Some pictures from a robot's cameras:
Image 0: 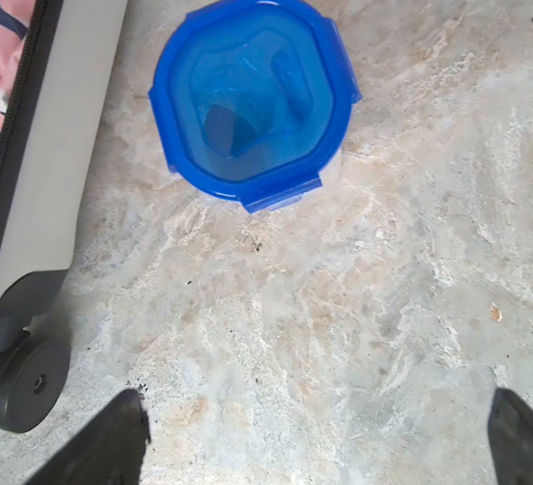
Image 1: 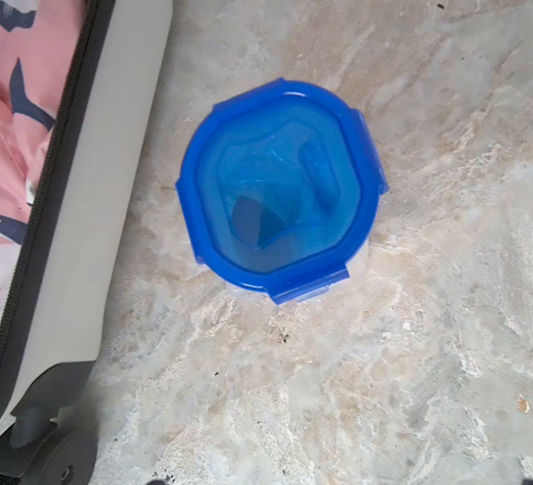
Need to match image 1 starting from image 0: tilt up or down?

Up.

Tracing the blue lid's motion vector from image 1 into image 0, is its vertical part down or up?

Up.

